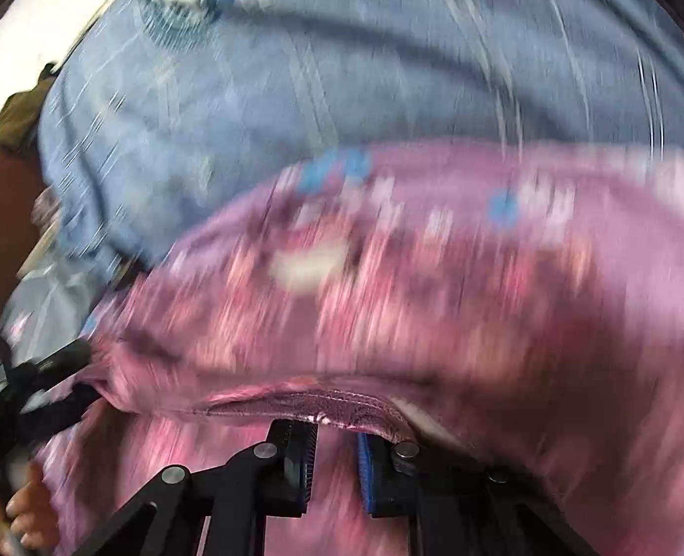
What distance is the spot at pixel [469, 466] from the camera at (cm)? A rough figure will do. The spot at pixel [469, 466] has a depth from the camera of 7cm.
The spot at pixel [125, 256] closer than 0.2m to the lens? No.
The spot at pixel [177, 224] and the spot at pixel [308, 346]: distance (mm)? In the real scene, the spot at pixel [177, 224] and the spot at pixel [308, 346] are separated by 276mm, point to point.
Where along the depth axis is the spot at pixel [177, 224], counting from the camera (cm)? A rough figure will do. In camera coordinates, the spot at pixel [177, 224] has a depth of 35cm.
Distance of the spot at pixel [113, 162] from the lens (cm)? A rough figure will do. Relative to the camera, the spot at pixel [113, 162] sits at a depth of 33cm.
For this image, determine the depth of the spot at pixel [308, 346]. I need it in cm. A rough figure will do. Seen from the camera, the spot at pixel [308, 346] lies at a depth of 19cm.
